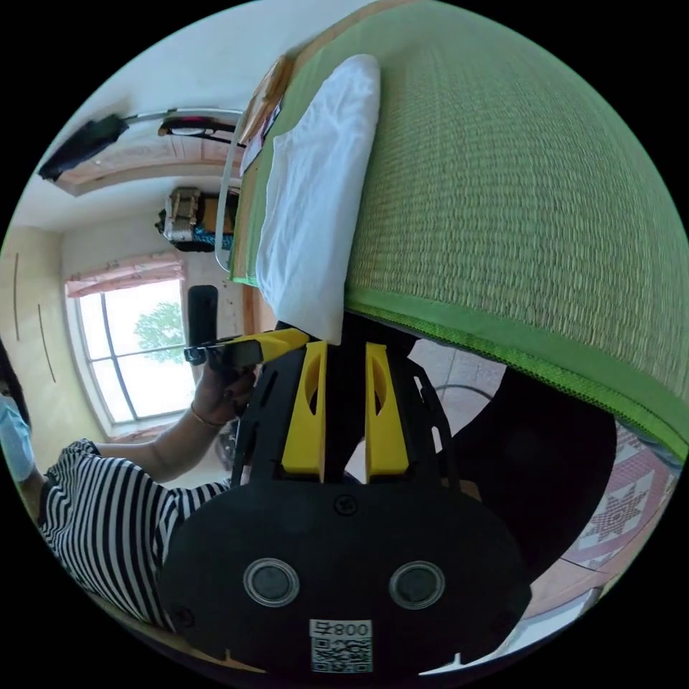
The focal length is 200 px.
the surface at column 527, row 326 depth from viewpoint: 110 millimetres
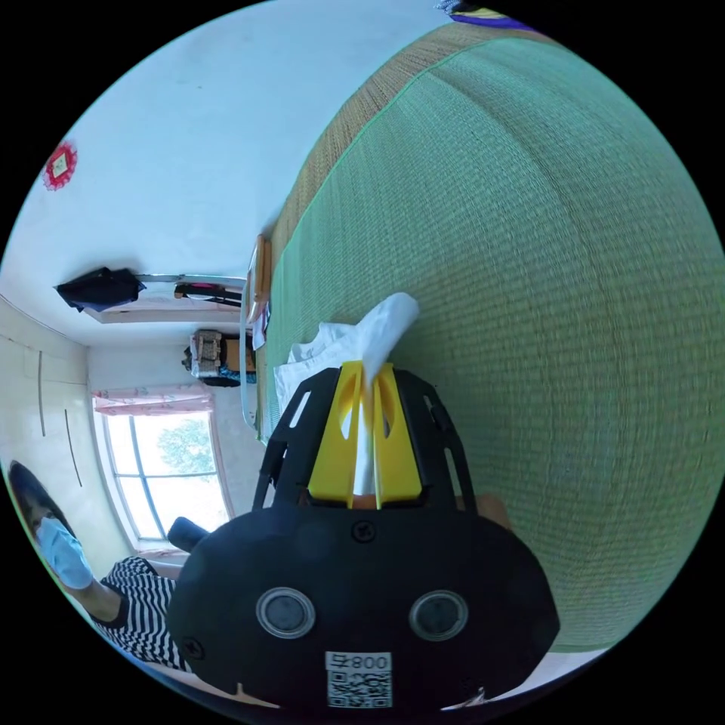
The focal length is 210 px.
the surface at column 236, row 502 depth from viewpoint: 3134 millimetres
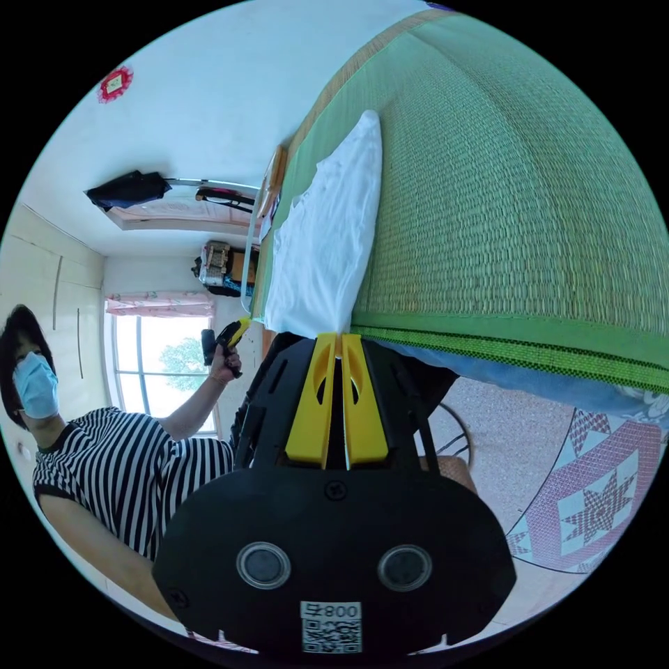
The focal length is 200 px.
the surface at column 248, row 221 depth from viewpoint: 2225 millimetres
